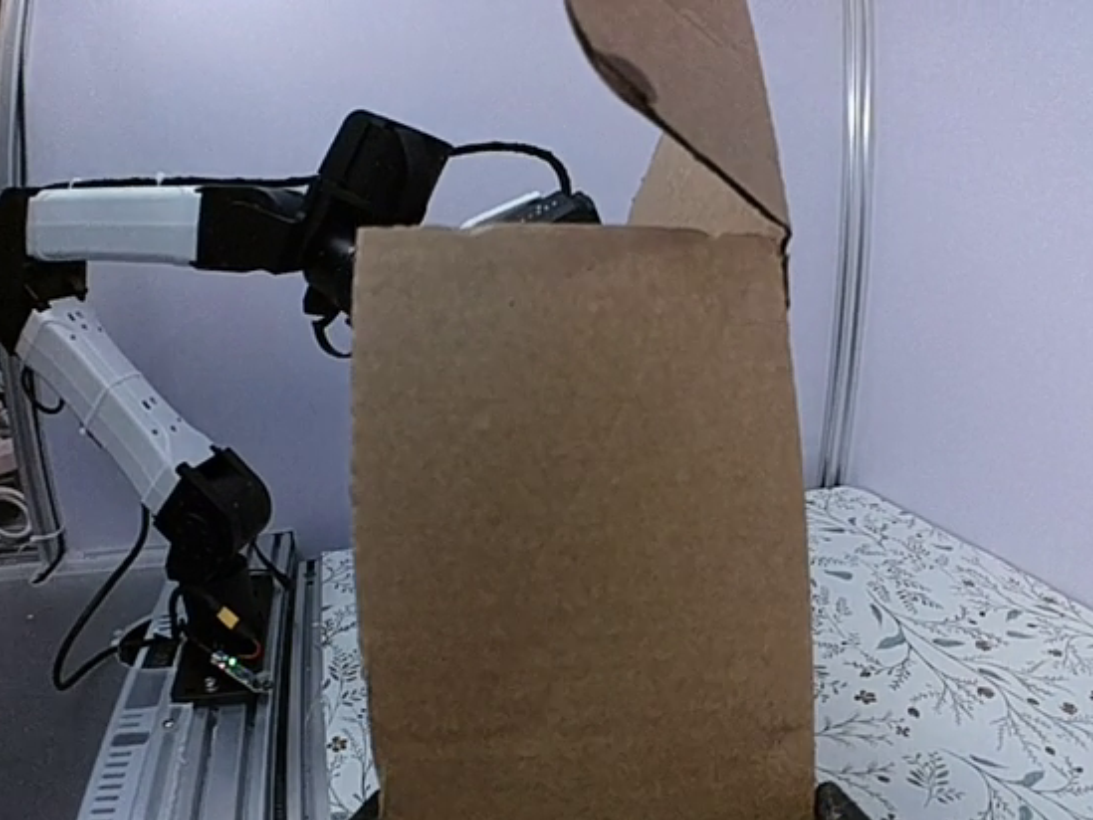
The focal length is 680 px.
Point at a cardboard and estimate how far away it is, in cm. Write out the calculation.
Pixel: (580, 482)
Edge pixels: (354, 488), (800, 473)
Apparent size = sqrt((800 - 354)^2 + (488 - 473)^2) = 446 px
True size: about 6.0 cm
Depth = focal length * true size / apparent size = 680 * 6.0 / 446 = 9.1 cm
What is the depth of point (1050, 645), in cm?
51.0
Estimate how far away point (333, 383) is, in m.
0.695
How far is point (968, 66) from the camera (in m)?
0.621
